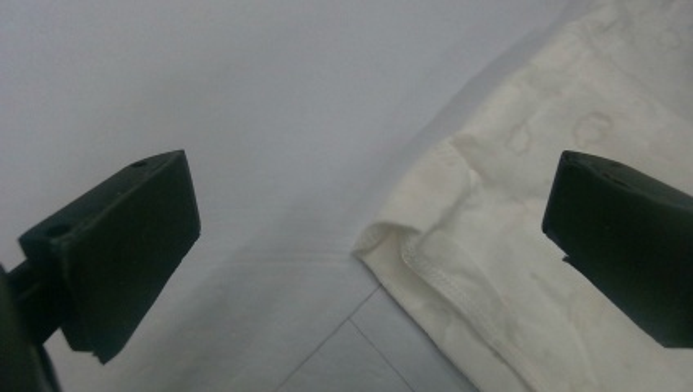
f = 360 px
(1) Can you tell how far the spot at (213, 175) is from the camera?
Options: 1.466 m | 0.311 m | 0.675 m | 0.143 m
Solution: 0.143 m
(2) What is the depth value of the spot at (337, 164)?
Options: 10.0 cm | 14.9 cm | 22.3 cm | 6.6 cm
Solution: 14.9 cm
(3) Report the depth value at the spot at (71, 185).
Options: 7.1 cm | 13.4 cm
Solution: 13.4 cm
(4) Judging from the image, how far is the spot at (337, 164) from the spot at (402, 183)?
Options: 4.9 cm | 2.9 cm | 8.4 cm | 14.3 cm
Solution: 2.9 cm
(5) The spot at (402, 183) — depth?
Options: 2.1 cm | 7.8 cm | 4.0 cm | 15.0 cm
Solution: 15.0 cm
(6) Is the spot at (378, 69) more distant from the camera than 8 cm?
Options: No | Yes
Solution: Yes
